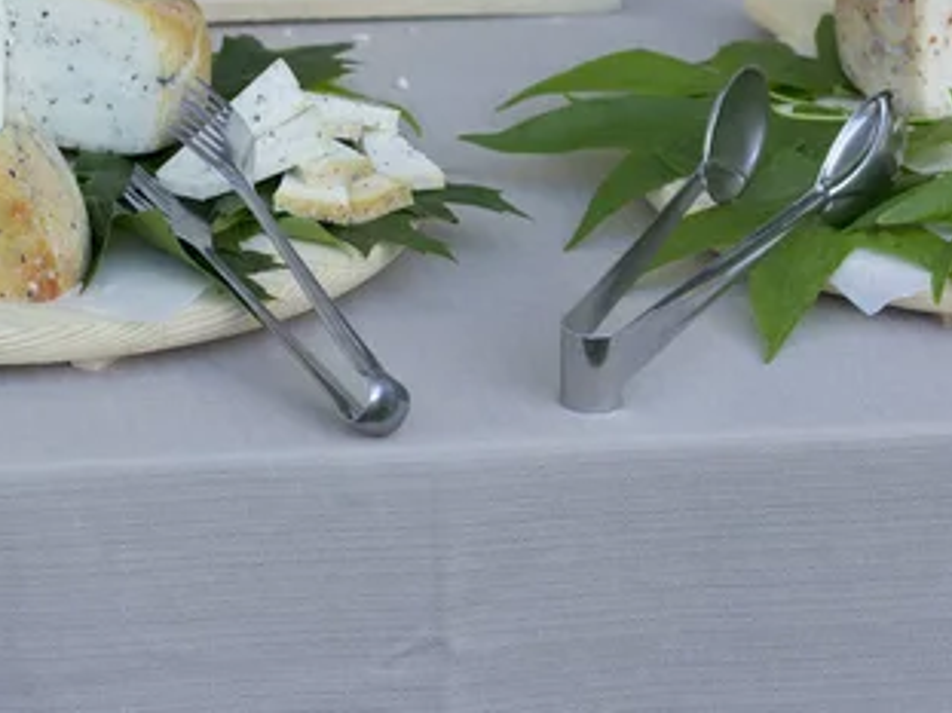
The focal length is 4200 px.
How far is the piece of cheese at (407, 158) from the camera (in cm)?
215.6
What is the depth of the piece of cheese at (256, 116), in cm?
214.5
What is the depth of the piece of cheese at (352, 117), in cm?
216.9
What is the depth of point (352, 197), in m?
2.108
